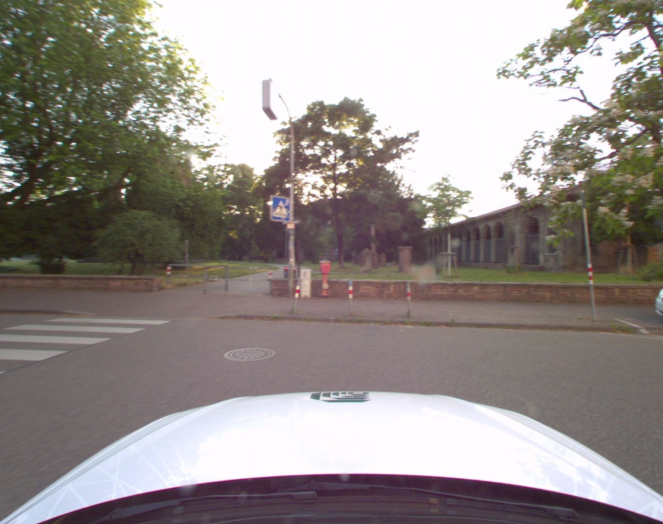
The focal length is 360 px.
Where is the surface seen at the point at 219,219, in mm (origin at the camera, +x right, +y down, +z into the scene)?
(-7937, -2967, 25559)

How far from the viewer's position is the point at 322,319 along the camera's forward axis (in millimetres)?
9083

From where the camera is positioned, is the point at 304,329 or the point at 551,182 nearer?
the point at 304,329

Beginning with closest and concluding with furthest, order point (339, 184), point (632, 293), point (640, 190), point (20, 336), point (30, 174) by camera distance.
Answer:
1. point (20, 336)
2. point (640, 190)
3. point (632, 293)
4. point (30, 174)
5. point (339, 184)

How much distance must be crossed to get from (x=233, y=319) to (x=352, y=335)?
11.5 feet

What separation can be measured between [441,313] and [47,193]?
21.6m

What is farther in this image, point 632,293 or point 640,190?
point 632,293

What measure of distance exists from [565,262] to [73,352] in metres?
28.2

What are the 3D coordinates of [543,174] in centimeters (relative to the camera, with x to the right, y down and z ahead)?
(585, -238, 981)

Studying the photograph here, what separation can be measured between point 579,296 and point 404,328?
7058mm

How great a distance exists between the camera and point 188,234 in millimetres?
23752

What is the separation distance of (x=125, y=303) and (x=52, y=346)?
17.5 ft

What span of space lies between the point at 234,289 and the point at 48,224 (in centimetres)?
854

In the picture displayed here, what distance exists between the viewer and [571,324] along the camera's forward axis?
850 centimetres

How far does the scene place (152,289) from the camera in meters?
13.2

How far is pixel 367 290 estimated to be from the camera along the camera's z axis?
12.3 meters

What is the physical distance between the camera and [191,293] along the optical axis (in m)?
13.4

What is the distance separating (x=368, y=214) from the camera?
89.9 feet

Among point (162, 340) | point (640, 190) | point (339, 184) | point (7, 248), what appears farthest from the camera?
point (339, 184)

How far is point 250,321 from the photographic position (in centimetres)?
898

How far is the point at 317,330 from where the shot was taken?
25.8 feet

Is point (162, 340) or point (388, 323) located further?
point (388, 323)

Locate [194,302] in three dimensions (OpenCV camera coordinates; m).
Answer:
(-4.46, 1.28, 11.80)
